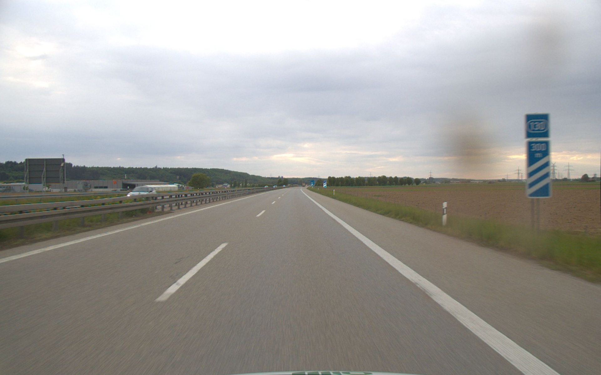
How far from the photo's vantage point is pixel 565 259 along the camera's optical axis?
33.0 ft

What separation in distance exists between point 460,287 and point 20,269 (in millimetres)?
7533

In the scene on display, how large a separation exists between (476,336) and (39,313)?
494 centimetres

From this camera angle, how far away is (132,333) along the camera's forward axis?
17.1 feet

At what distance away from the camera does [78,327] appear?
17.7 feet

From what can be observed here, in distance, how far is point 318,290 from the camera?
24.6 ft

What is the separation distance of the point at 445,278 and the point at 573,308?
88.1 inches

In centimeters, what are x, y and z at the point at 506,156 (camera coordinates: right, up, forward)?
(551, 74, 1386)

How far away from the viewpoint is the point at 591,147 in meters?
13.2

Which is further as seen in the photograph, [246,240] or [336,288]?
[246,240]

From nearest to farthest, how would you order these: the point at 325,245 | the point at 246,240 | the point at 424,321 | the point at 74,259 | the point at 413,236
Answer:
the point at 424,321, the point at 74,259, the point at 325,245, the point at 246,240, the point at 413,236

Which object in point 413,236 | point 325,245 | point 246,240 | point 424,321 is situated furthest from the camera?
point 413,236

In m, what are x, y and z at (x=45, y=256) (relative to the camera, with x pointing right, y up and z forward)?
(-5.44, -1.44, 10.60)

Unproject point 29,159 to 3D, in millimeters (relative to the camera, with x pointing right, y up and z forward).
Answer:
(-28464, 2470, 52121)

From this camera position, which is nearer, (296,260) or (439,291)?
(439,291)

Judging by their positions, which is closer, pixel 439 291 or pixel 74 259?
pixel 439 291

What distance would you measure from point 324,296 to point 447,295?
180 cm

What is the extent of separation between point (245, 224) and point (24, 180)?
4037 cm

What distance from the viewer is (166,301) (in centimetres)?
663

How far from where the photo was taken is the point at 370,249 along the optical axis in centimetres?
1231

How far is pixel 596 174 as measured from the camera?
518 inches

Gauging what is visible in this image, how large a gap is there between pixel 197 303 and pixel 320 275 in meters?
2.70

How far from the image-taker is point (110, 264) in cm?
955
